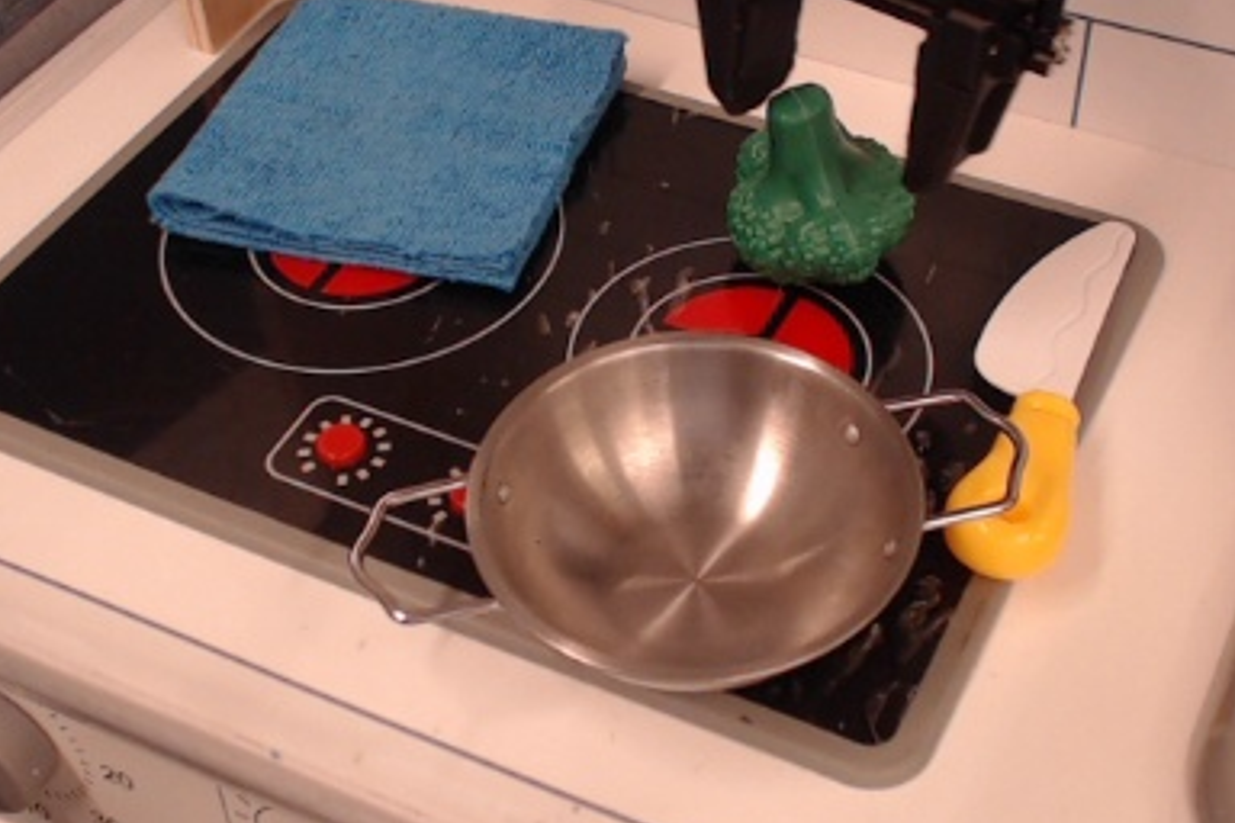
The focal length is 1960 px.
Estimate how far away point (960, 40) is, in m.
0.424
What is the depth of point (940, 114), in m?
0.438
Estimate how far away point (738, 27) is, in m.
0.465
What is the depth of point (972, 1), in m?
0.423
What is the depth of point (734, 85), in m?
0.475
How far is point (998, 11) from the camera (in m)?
0.420
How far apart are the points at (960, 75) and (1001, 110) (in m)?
0.031
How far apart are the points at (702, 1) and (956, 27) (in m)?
0.071
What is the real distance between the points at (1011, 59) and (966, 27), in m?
0.015
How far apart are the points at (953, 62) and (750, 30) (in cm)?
6.2
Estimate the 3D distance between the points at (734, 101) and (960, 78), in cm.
7.0
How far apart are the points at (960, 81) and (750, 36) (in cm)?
6.4
